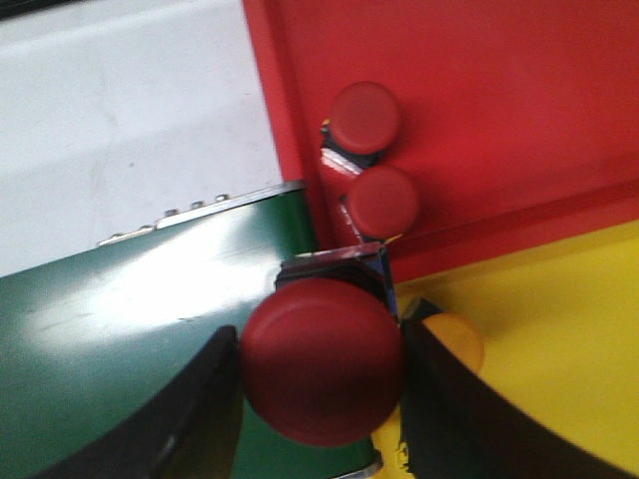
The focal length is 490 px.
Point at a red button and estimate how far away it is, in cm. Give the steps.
Position in the image: (364, 119)
Endpoints: (364, 82), (364, 154)
Apparent size = 154 − 82 = 72 px
Actual size ≈ 3.7 cm
Depth = focal length × actual size / apparent size = 490 × 3.7 / 72 = 25.2 cm
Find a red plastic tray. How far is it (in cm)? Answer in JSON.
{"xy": [515, 92], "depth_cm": 33.0}
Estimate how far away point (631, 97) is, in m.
0.329
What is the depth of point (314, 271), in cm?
14.2
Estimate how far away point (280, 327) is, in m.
0.105
